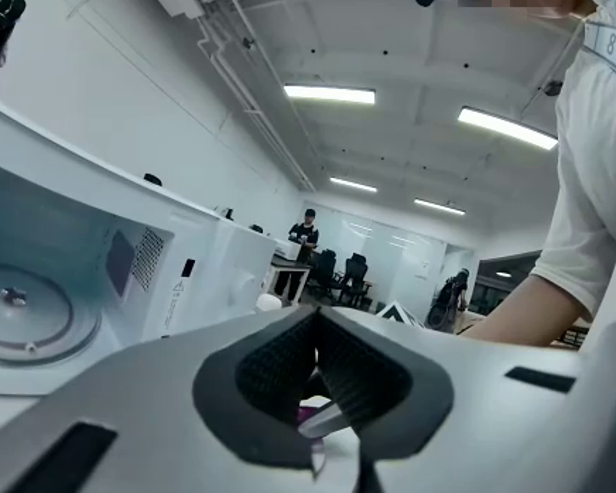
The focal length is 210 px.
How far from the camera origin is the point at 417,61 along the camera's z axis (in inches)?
72.12

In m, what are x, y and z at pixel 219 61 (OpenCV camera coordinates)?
(-1.114, -2.186, 1.894)

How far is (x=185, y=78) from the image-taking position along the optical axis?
207.2 centimetres

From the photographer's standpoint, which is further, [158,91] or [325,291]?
[325,291]

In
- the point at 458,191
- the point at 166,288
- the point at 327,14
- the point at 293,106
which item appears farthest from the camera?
the point at 458,191

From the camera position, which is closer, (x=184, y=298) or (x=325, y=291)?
(x=184, y=298)

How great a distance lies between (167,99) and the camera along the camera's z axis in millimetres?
2032

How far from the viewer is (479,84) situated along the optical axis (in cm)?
172.5

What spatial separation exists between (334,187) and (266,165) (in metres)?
2.251

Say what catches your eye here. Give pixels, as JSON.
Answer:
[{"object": "glass turntable", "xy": [7, 308]}]

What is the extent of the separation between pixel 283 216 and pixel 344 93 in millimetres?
4332

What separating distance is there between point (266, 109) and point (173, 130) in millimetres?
1809

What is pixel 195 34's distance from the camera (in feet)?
5.908

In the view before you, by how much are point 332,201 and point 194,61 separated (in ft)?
15.352

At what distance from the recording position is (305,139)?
4816 mm

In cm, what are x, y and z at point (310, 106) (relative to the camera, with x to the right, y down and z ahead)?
(2.4, -268.3, 356.0)

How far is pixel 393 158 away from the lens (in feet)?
14.630

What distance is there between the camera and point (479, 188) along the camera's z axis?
13.672ft
